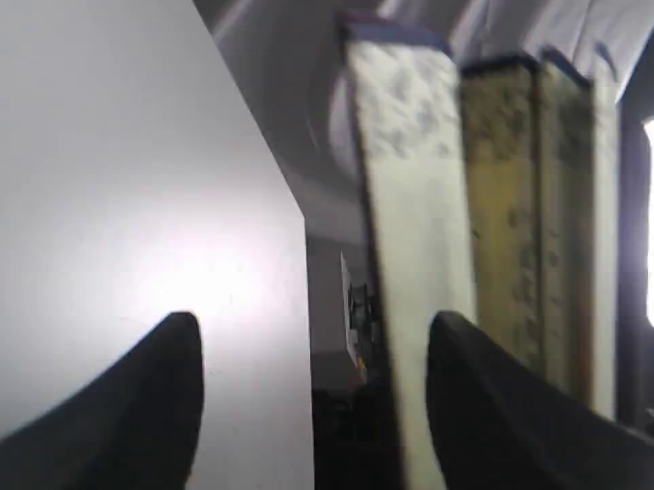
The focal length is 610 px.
Input: I want to point straight at the speckled pleats at (418,203). In my camera view, up or down?
Output: Camera frame says up.
Input: Along the gripper's forward direction, how far do the fingertips have left to the speckled pleats at (418,203)? A rough figure will do.
Output: Approximately 3 centimeters.
Input: State whether the speckled pleats at (418,203) appears left or right of the gripper.
Output: Right for the speckled pleats at (418,203).
